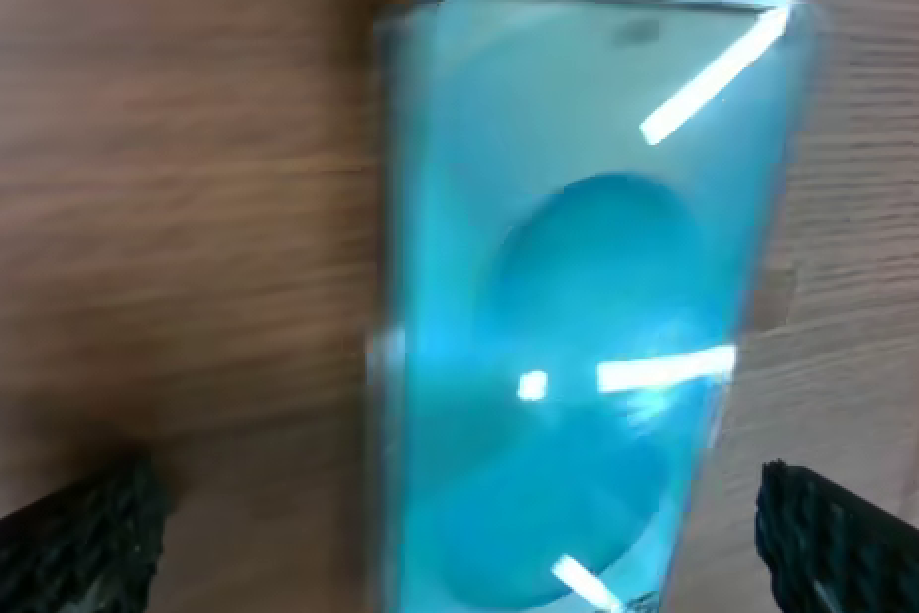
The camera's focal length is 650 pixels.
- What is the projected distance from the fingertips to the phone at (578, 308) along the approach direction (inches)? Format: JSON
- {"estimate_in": 0.9}
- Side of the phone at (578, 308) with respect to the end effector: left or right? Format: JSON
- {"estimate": "right"}
